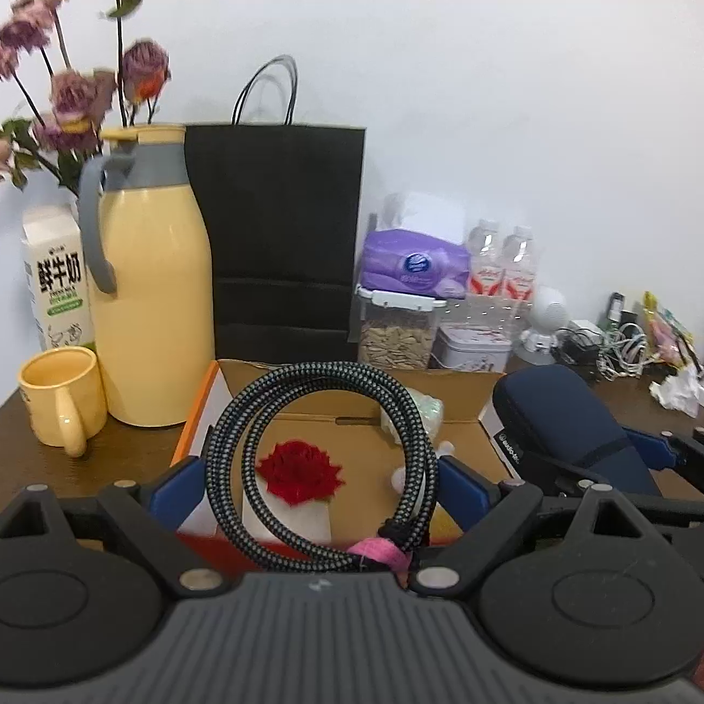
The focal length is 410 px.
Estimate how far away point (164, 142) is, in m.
0.33
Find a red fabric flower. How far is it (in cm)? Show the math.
Position in the image: (298, 473)
Edges: (274, 450), (325, 499)
Size in the image = sqrt((325 - 274)^2 + (499 - 450)^2) = 71 px
True size: about 5.2 cm
Depth = focal length * true size / size in the image = 410 * 5.2 / 71 = 30.0 cm
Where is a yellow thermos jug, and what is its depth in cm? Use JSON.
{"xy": [144, 238], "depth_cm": 34.0}
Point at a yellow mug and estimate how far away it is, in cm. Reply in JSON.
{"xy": [54, 421], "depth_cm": 34.7}
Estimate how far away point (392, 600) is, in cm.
5.5
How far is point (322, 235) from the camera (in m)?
0.49
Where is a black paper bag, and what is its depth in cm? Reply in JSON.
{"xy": [276, 191], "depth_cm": 46.6}
